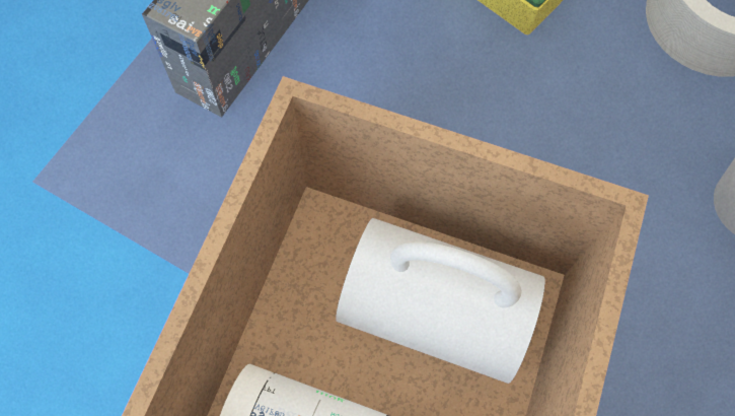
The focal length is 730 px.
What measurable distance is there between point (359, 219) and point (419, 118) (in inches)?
3.54

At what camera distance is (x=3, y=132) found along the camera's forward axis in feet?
1.68

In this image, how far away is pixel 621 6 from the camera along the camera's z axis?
562 millimetres

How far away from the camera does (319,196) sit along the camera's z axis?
1.620ft

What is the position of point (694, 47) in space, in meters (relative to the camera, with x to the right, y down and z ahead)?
(0.234, -0.115, 0.523)

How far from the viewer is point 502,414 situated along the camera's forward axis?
44.1 cm

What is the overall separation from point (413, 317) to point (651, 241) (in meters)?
0.19

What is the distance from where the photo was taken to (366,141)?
40.5 cm

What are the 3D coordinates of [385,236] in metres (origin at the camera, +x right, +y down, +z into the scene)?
(0.010, 0.017, 0.417)

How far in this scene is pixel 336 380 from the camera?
44.7cm

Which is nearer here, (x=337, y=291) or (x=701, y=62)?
(x=337, y=291)

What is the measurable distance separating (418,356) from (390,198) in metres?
0.10

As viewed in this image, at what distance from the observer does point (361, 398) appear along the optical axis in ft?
1.45

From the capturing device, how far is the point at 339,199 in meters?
0.49

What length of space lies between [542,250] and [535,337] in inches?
2.21
